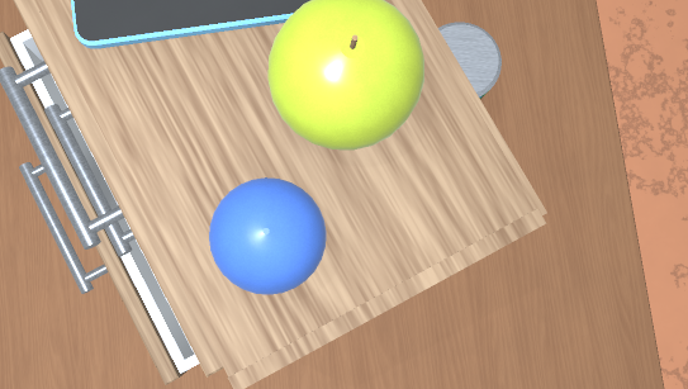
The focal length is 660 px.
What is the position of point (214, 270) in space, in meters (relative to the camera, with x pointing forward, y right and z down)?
(0.343, -0.068, 0.040)

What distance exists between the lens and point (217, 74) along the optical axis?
14.09 inches

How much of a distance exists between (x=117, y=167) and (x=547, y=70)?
0.525 m

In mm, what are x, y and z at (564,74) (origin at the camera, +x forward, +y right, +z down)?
(739, 233, -128)

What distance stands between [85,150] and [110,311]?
18.5 centimetres

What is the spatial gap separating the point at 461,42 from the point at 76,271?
1.294 ft

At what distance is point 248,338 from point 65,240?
0.900 ft

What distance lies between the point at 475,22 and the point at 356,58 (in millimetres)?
483

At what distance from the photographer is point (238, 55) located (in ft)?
1.183

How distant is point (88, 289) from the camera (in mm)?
533

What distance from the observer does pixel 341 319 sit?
1.131ft

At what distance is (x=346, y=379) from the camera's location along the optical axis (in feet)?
2.207

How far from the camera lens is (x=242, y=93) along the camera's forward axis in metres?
0.358

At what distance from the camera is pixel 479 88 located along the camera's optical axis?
0.613m

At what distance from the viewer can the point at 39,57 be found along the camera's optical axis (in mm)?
579

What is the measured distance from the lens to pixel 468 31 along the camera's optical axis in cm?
62.0

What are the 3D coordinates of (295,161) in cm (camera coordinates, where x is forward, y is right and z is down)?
(35.5, -2.6, -1.8)

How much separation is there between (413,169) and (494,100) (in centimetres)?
39.7
